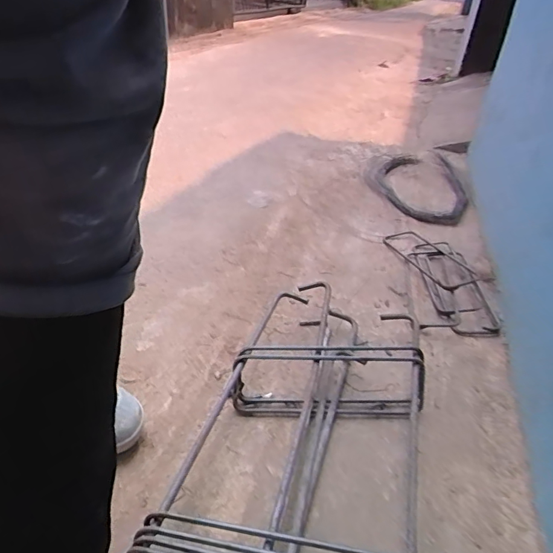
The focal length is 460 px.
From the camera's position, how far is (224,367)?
0.638m

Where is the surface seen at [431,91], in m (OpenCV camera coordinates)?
(0.712, -0.850, 2.124)

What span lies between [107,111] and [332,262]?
731 millimetres

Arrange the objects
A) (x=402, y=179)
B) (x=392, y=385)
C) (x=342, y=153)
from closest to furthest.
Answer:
(x=392, y=385) → (x=402, y=179) → (x=342, y=153)

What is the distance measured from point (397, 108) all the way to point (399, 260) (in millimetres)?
1364

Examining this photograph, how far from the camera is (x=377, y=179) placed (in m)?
1.220

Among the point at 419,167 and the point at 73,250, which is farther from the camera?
the point at 419,167

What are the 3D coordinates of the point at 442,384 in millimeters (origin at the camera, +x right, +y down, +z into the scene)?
(223, 145, 620)

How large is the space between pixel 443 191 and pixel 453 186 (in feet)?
0.084

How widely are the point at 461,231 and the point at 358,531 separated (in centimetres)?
69.1

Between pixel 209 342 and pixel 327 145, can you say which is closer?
pixel 209 342

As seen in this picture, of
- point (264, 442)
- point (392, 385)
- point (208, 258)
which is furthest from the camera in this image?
point (208, 258)

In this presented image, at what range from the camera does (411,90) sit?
7.024 ft

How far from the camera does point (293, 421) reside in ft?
1.834

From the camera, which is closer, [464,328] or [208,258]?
[464,328]

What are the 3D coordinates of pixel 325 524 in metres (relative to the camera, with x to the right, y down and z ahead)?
(0.048, 0.247, 0.460)

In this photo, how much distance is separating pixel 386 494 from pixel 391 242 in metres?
0.563

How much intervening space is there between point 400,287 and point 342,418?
0.312 meters

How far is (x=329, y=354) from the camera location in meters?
0.593

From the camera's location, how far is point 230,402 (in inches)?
22.53

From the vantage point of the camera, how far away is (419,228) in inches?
38.49

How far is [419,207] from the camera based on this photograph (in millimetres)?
1076

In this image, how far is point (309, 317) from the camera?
73.4cm
